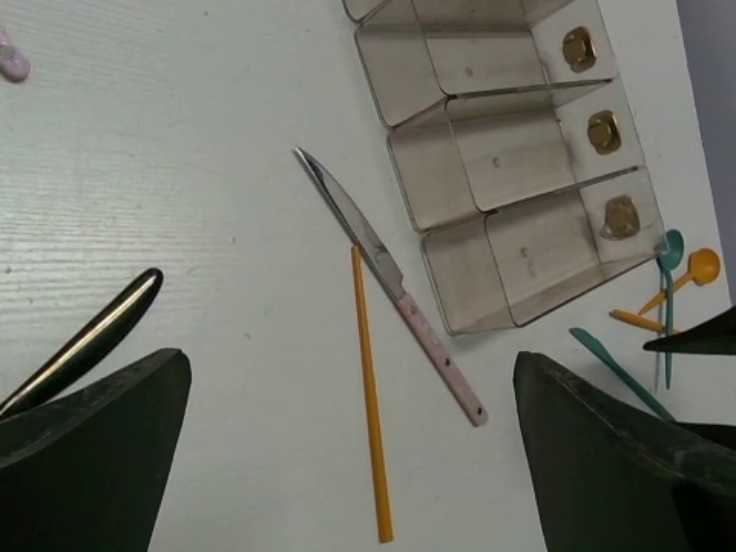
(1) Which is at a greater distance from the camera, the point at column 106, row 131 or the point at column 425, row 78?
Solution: the point at column 425, row 78
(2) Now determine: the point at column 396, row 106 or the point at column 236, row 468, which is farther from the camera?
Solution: the point at column 396, row 106
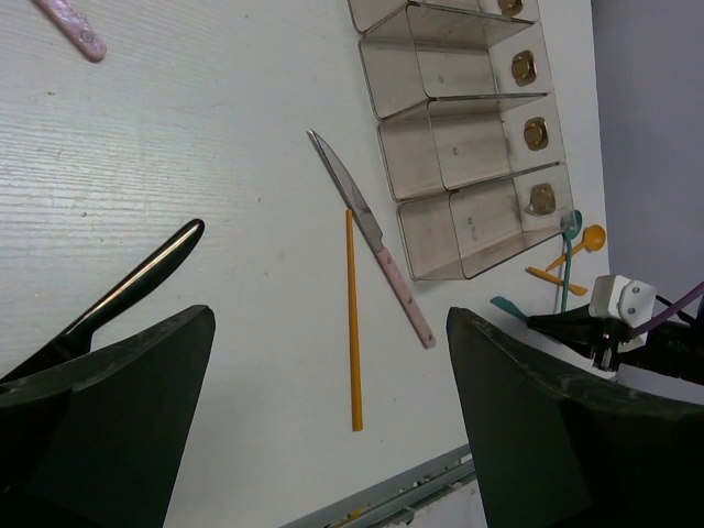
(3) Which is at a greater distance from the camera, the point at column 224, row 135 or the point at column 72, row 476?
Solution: the point at column 224, row 135
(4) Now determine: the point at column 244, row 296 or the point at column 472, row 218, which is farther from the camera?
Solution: the point at column 472, row 218
